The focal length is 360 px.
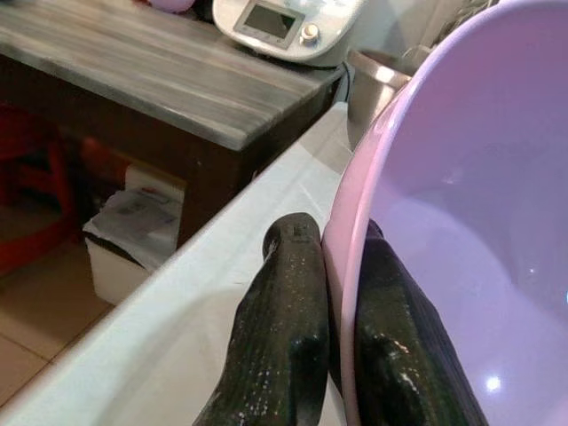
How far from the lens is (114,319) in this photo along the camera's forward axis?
152 millimetres

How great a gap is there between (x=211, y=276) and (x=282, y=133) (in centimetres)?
32.9

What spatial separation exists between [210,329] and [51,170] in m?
1.039

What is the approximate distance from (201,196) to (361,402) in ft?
1.210

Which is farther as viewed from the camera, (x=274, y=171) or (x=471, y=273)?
(x=274, y=171)

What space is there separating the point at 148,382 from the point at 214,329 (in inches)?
1.41

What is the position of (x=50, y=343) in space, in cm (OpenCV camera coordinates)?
(-54.6, 31.9, 83.1)

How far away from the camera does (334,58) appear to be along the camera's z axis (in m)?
0.716

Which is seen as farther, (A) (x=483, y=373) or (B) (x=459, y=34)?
(A) (x=483, y=373)

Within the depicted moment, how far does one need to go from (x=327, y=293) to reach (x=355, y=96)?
352 mm

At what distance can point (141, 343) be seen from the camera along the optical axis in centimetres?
14.5

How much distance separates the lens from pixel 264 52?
0.665m

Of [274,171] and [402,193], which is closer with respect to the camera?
[402,193]

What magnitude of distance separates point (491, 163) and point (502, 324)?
0.205 ft

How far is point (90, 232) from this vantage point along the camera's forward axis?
828 mm

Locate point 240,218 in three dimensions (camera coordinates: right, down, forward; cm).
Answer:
(-3.0, 0.8, 24.2)

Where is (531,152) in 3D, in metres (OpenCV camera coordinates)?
(0.087, -0.019, 0.126)

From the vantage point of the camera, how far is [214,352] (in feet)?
0.496

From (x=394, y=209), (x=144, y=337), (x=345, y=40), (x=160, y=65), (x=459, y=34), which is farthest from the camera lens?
(x=345, y=40)

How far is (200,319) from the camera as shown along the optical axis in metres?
0.164

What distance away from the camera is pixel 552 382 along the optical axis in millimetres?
133

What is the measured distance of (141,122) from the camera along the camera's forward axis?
38.2 cm

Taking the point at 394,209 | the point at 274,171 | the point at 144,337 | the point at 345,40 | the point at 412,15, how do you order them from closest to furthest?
the point at 394,209 → the point at 144,337 → the point at 274,171 → the point at 345,40 → the point at 412,15
